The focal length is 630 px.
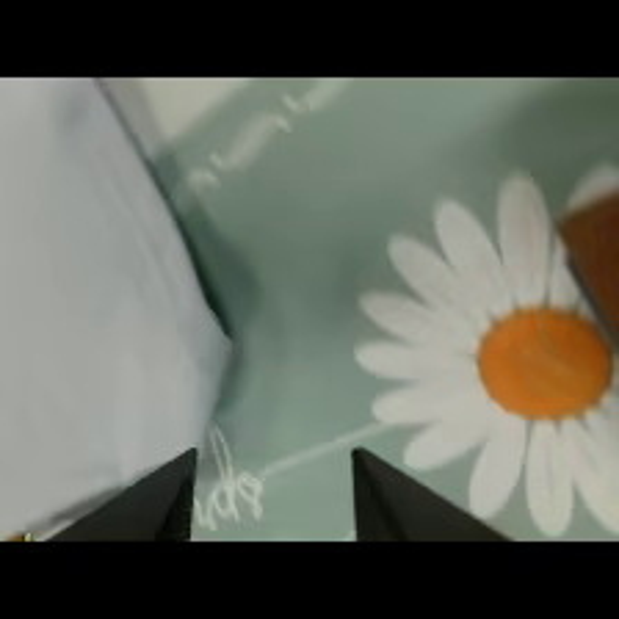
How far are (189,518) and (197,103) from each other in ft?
0.511

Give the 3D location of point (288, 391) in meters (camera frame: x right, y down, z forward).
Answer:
(0.008, 0.019, 0.258)

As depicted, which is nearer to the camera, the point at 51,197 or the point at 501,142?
the point at 501,142

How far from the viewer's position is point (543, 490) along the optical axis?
0.220 meters

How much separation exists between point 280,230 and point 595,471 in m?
0.137

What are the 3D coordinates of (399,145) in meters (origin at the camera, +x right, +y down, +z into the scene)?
(0.043, -0.065, 0.208)

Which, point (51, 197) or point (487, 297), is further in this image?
point (51, 197)

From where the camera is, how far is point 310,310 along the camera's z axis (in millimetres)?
243

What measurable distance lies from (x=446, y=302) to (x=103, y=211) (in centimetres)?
15.2

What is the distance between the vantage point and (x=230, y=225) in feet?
0.815

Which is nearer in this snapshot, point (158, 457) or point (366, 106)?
point (366, 106)

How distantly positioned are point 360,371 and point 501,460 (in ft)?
0.192

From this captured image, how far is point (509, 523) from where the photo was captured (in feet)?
0.755

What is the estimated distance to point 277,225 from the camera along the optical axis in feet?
0.789

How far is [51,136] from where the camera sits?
0.910ft

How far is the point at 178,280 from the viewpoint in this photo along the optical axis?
0.878ft

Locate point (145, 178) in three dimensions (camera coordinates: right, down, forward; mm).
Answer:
(-51, -68, 259)

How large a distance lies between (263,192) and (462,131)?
0.076 metres

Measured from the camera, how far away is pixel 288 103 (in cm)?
22.1

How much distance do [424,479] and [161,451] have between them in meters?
0.127

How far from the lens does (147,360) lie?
0.290 metres
